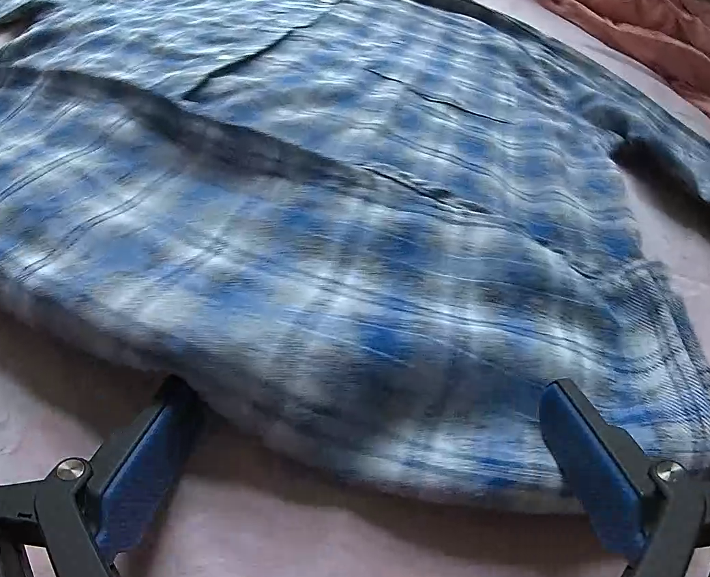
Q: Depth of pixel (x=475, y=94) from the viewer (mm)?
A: 279 mm
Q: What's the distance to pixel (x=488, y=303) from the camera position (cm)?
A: 13.8 cm
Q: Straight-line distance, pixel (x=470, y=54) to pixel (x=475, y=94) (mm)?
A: 102 mm
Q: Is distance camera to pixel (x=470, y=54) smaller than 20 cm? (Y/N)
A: N
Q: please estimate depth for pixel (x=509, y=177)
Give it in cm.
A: 20.8 cm
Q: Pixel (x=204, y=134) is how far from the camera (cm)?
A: 17.6 cm
